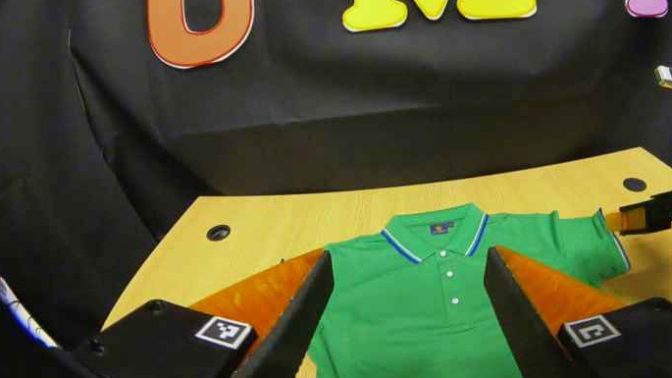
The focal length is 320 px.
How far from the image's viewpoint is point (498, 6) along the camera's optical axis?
14.75 inches

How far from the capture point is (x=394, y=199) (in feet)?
1.923

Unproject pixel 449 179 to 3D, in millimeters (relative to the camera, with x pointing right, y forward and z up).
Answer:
(226, 599, 18)

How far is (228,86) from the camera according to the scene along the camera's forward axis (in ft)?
1.838

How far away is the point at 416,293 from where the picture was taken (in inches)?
15.08

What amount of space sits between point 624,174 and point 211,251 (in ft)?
2.688

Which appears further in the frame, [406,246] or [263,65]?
[263,65]

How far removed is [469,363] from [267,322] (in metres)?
0.286

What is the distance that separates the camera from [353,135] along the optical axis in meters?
0.567

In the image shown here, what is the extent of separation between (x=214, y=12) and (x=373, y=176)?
485mm

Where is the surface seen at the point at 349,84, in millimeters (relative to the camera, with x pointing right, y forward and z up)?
(19, 515, 202)

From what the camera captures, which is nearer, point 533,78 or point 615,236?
point 615,236

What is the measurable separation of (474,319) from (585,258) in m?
0.185

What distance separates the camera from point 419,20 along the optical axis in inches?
16.89

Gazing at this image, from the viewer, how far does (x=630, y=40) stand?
32.8cm

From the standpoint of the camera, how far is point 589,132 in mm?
480

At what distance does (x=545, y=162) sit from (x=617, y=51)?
0.306 m

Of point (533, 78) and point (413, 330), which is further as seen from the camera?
point (533, 78)

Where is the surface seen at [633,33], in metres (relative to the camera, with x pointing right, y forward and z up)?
(0.545, 0.316, 0.308)

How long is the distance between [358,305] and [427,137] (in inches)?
13.82

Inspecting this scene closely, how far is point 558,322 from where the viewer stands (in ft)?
0.241
